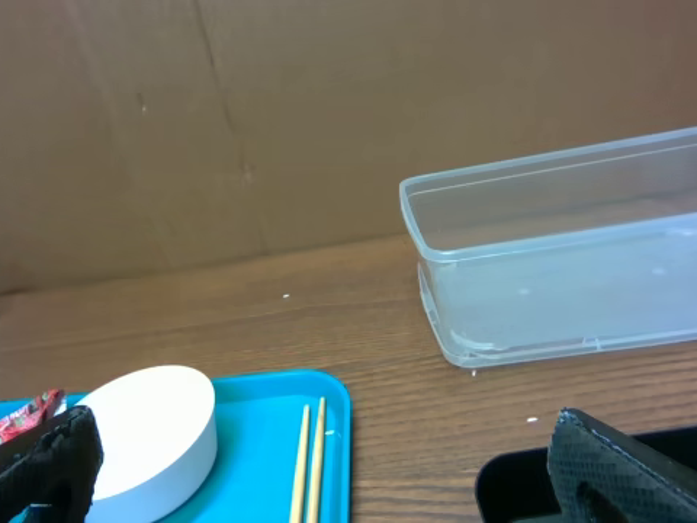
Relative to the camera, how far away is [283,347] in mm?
449

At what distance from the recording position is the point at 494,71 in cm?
54.3

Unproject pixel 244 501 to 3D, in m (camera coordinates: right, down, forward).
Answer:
(-0.066, 0.154, 0.297)

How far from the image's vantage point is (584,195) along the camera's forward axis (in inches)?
19.65

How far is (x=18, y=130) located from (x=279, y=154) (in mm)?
339

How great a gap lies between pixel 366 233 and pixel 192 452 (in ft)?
1.323

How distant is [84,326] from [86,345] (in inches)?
2.02

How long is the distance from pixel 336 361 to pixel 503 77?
1.229 ft

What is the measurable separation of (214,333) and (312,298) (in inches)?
4.46

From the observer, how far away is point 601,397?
0.331 m

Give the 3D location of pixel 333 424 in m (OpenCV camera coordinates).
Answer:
(-0.011, 0.119, 0.343)

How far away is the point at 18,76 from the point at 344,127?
403mm

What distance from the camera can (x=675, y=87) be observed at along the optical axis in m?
0.551

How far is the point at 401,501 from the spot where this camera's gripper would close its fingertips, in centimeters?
22.3

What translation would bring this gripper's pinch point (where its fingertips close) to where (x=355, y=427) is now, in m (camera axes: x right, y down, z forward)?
(0.010, 0.087, 0.250)

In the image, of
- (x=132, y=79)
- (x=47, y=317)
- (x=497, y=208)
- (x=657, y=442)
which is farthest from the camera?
(x=47, y=317)

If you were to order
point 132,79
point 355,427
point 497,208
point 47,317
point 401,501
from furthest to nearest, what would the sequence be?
point 47,317 > point 132,79 > point 497,208 > point 355,427 > point 401,501

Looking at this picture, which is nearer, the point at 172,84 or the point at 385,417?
the point at 385,417

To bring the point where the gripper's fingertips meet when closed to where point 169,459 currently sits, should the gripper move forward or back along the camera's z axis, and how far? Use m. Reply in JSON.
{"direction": "forward", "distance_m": 0.180}

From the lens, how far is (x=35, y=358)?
1.685 ft

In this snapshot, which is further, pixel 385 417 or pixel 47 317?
pixel 47 317

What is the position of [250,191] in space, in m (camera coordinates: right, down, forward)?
(-0.129, -0.092, 0.611)

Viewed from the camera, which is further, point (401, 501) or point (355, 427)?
point (355, 427)

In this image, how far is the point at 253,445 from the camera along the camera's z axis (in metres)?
0.339

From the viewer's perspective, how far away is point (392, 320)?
461mm

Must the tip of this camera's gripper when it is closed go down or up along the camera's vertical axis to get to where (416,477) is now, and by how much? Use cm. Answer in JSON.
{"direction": "down", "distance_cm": 10.1}

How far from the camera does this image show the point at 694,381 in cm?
33.1
